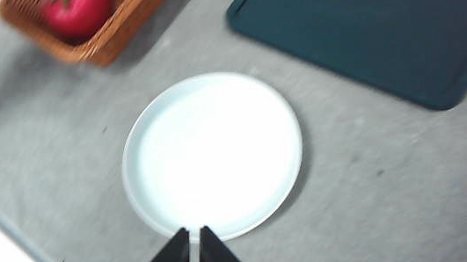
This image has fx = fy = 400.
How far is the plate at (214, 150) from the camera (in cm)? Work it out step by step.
Real size ≈ 18.6 cm
Edge pixels: (123, 157), (301, 157)
Apparent size = 301 − 123 = 178 px
Depth = focal length × real size ÷ apparent size = 400 × 18.6 ÷ 178 = 41.8 cm
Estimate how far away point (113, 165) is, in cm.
44.8
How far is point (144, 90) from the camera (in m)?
0.48
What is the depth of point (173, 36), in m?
0.50
